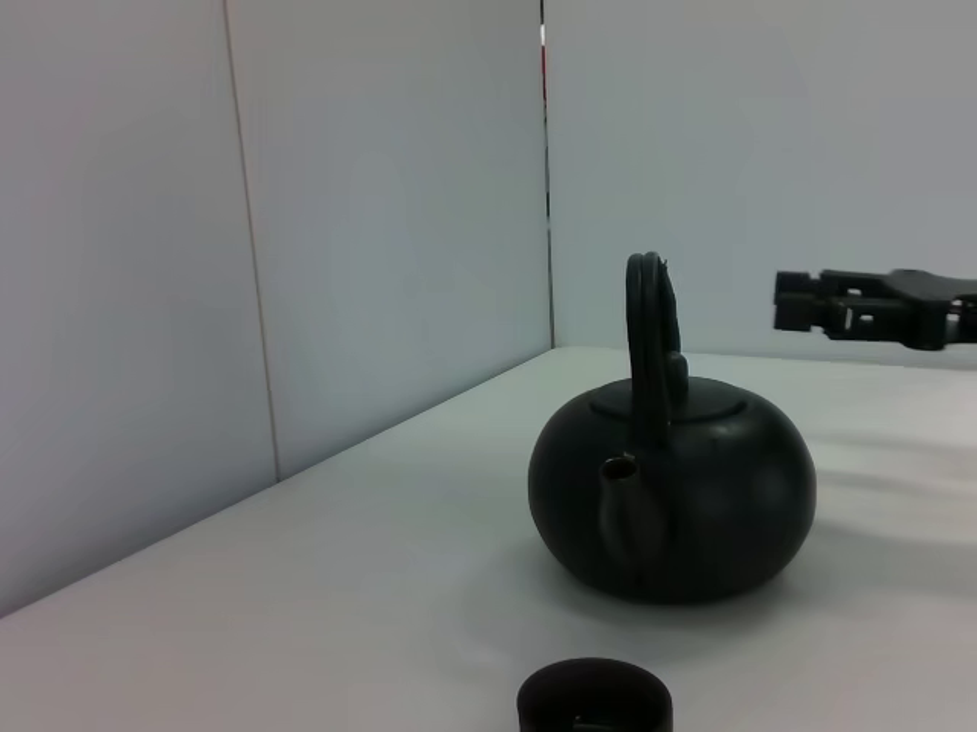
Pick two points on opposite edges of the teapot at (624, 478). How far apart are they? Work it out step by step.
Physical size ≈ 11.9 cm
Edge pixels: (545, 542), (739, 387)
Size in the image = √((739 − 545)² + (542 − 387)²) = 248 px
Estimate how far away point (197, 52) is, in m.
0.55
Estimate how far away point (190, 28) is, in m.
0.55
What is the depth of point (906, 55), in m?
0.76
